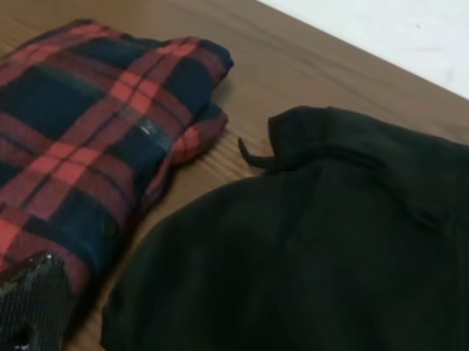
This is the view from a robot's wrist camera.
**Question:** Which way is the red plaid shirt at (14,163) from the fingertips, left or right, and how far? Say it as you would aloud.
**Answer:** fourteen centimetres left

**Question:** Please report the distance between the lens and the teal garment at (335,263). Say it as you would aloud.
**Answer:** twenty-five centimetres

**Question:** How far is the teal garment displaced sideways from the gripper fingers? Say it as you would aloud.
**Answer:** three centimetres right

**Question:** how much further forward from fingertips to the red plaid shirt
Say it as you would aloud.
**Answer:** thirteen centimetres

